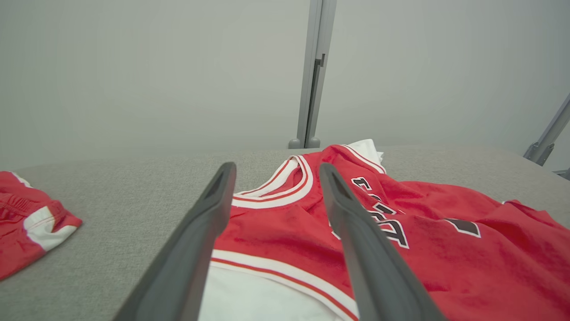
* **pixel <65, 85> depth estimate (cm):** 54
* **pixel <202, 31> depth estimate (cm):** 53
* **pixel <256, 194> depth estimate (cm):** 28
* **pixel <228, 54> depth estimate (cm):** 56
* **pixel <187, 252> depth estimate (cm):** 6
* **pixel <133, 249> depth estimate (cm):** 22
